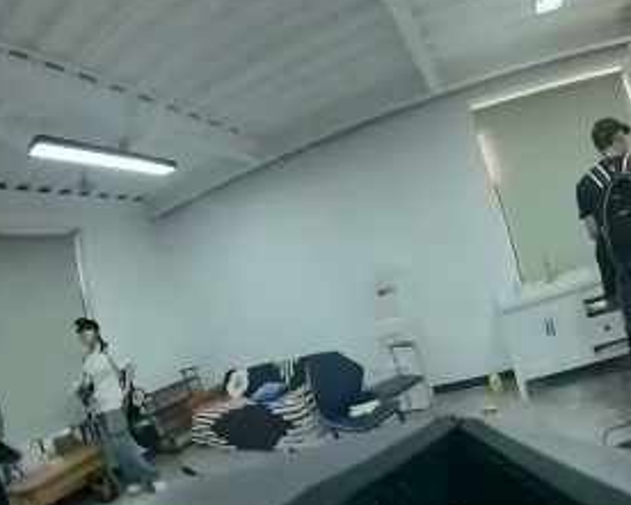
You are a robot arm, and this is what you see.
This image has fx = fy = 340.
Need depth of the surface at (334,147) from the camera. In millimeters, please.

3304 mm

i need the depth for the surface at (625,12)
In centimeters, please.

165.3 cm

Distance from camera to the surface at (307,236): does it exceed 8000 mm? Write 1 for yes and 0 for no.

0

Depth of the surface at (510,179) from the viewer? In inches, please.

100.7 in

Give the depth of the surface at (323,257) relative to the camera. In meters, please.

3.380 m

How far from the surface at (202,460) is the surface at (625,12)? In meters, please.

5.429 m

